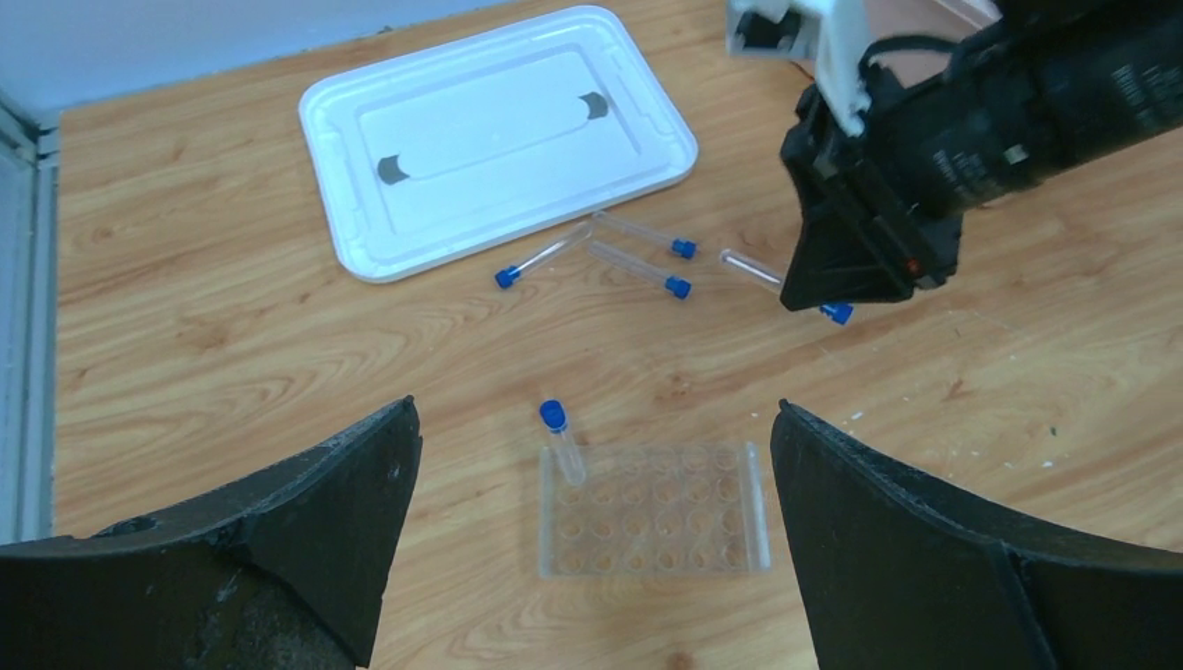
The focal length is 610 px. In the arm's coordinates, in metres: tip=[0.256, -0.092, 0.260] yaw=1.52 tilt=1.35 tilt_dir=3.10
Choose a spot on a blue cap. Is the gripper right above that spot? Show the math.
Blue cap: pixel (555, 415)
Where the gripper would land: (603, 549)
Gap right in the image: about -0.031 m
Gap up in the image: about 0.082 m
Image right, in the arm's axes = (cos(yaw), sin(yaw)) = (cos(1.52), sin(1.52)) = (0.051, 0.999)
Image up, in the arm's axes = (-sin(yaw), cos(yaw)) = (-0.999, 0.051)
Move = gap right * image right + gap up * image up = -0.031 * (0.051, 0.999) + 0.082 * (-0.999, 0.051) = (-0.083, -0.027) m
New position = tip + move = (0.256, -0.092) + (-0.083, -0.027) = (0.173, -0.119) m
Distance to move = sqrt((-0.083)^2 + (-0.027)^2) = 0.087 m
Lined up (within 0.02 m)? 0.087 >= 0.02, so no
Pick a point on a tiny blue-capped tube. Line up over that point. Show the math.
Tiny blue-capped tube: pixel (606, 251)
Where the gripper would land: (603, 549)
Gap right in the image: about 0.001 m
Gap up in the image: about 0.217 m
Image right, in the arm's axes = (cos(yaw), sin(yaw)) = (cos(1.52), sin(1.52)) = (0.051, 0.999)
Image up, in the arm's axes = (-sin(yaw), cos(yaw)) = (-0.999, 0.051)
Move = gap right * image right + gap up * image up = 0.001 * (0.051, 0.999) + 0.217 * (-0.999, 0.051) = (-0.217, 0.012) m
New position = tip + move = (0.256, -0.092) + (-0.217, 0.012) = (0.039, -0.080) m
Distance to move = sqrt((-0.217)^2 + 0.012^2) = 0.217 m
Already lined up (within 0.02 m)? 0.217 >= 0.02, so no
